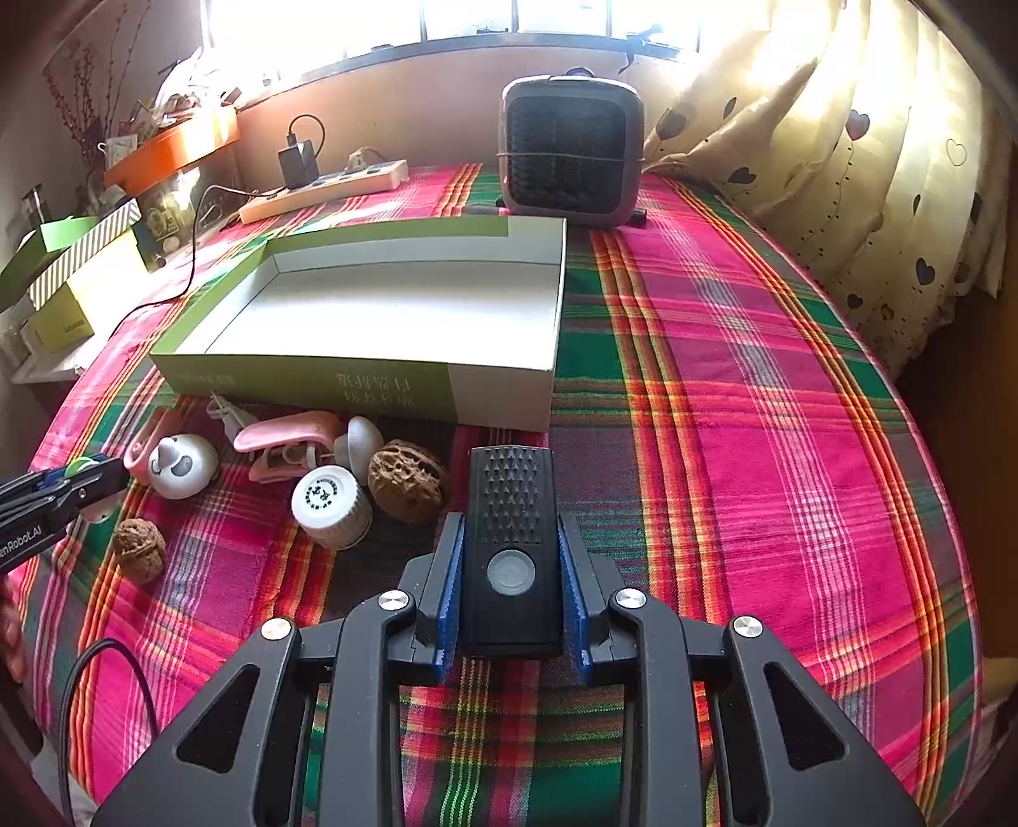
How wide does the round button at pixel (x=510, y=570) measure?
13 millimeters
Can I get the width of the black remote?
26 millimeters
